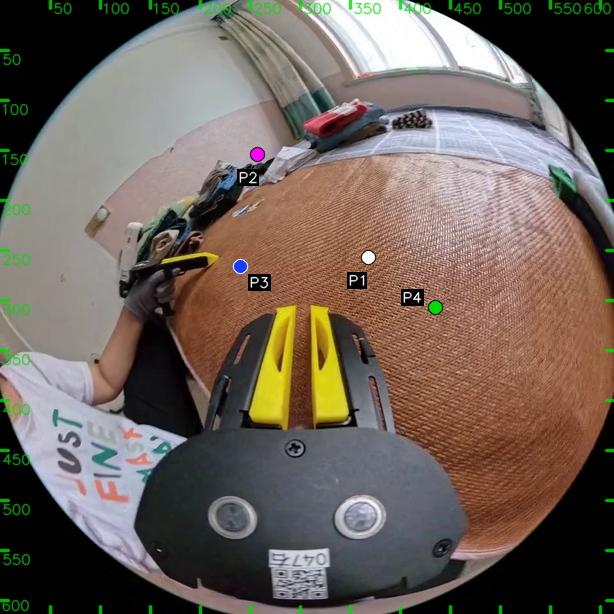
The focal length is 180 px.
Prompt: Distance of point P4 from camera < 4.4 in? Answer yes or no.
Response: No

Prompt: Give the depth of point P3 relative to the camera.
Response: About 13 in

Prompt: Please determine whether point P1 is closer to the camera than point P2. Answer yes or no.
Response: Yes

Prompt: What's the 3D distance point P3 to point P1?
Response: About 9 in

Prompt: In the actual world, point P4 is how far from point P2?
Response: About 71 in

